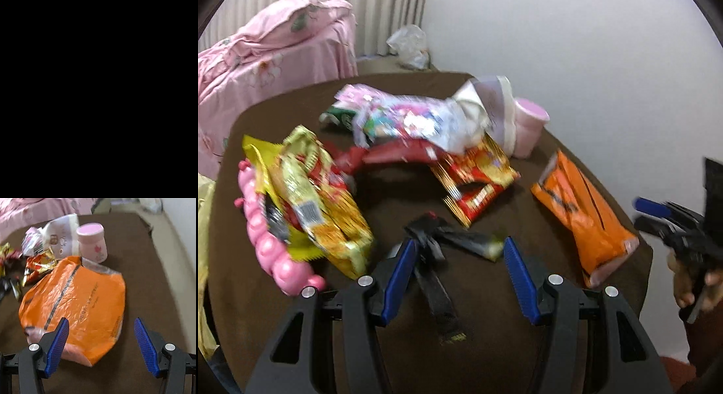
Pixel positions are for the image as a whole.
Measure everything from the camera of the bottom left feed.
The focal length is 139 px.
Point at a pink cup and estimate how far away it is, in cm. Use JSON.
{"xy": [93, 242], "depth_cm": 23.4}
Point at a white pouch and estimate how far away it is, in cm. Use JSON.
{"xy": [61, 238], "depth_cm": 26.7}
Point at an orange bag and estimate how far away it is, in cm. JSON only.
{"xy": [76, 305], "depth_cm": 15.5}
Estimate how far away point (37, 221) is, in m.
0.587
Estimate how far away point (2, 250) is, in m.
0.297
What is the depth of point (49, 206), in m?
0.530
